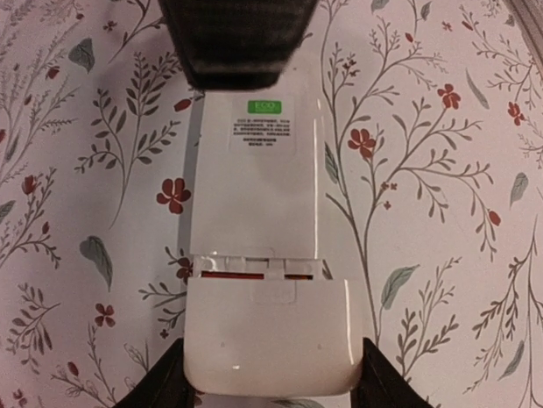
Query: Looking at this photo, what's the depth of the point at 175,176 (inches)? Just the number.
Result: 5.4
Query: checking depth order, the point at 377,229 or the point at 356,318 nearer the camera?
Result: point at 356,318
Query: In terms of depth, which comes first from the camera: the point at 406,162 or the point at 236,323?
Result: point at 236,323
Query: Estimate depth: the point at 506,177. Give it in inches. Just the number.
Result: 5.7
